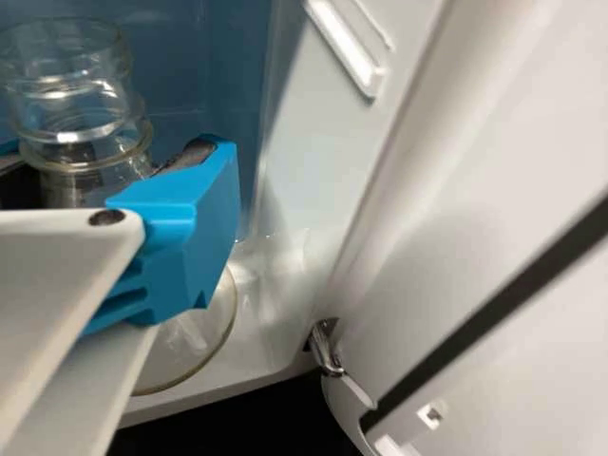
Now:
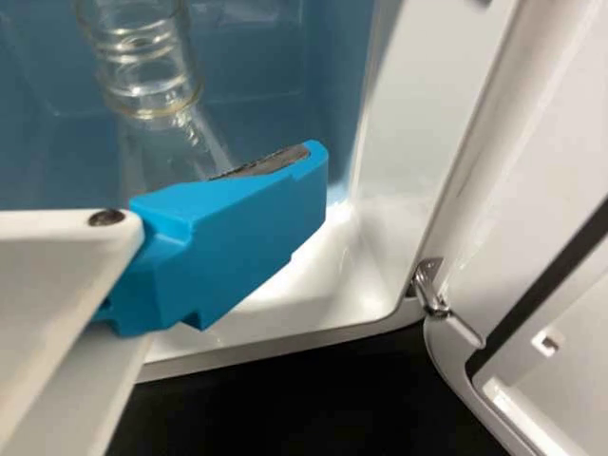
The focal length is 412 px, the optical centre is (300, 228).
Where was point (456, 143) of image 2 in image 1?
[345, 226]
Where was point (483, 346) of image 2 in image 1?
[375, 407]
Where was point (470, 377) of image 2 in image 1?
[364, 432]
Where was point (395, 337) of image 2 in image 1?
[295, 383]
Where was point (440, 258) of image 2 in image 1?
[335, 318]
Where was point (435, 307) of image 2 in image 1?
[330, 368]
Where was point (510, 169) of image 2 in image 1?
[397, 255]
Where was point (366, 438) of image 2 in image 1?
out of view
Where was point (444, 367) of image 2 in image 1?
[340, 419]
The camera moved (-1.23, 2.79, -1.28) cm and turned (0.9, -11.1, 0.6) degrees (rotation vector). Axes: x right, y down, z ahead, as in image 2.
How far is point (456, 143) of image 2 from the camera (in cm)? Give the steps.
Same point in image 1: (345, 226)
Lens distortion: small
With the camera's turn undone = (345, 226) rotated by (-0.9, 11.1, -0.6) degrees = (429, 232)
Parallax in y = 232 - 143 = 89 px
Pixels from centre = 232 - 228 = 4 px
Depth = (focal length × move down - pixels from centre × move ahead) / parallax = (412 × 2.79 - 4 × (-1.28)) / 89 = (1149.48 - (-5.12)) / 89 = 1154.6 / 89 = 13.0 cm
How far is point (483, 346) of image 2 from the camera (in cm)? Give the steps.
Same point in image 1: (375, 407)
Lens distortion: small
With the camera's turn undone = (375, 407) rotated by (-0.9, 11.1, -0.6) degrees = (465, 424)
Parallax in y = 424 - 346 = 78 px
Pixels from centre = 424 - 228 = 196 px
Depth = (focal length × move down - pixels from centre × move ahead) / parallax = (412 × 2.79 - 196 × (-1.28)) / 78 = (1149.48 - (-250.88)) / 78 = 1400.36 / 78 = 18.0 cm
